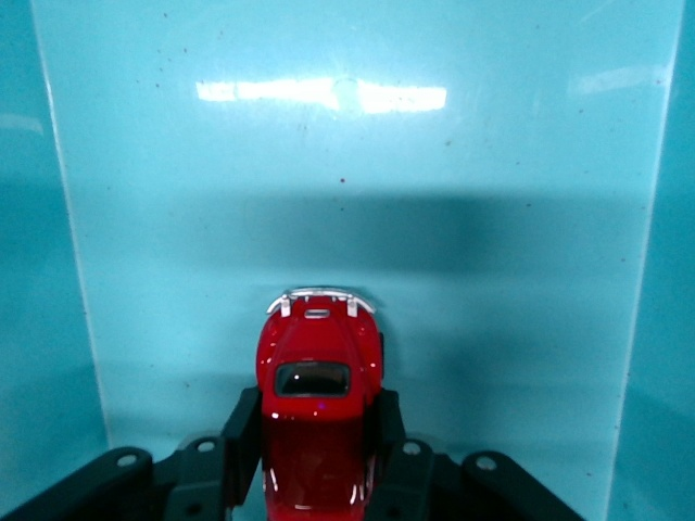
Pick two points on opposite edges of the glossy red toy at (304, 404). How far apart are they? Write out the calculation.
True span: about 3.6 cm
Opposite edges: (262, 404), (371, 404)
Span in pixels = 371 - 262 = 109 px
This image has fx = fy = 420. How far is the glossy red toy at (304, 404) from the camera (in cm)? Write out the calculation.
Depth = focal length * true span / span in pixels = 420 * 3.6 / 109 = 13.9 cm
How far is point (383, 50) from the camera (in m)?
0.142
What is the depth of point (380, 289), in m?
0.162
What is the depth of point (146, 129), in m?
0.154
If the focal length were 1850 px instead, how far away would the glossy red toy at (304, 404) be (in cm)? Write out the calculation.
Depth = focal length * true span / span in pixels = 1850 * 3.6 / 109 = 61.1 cm
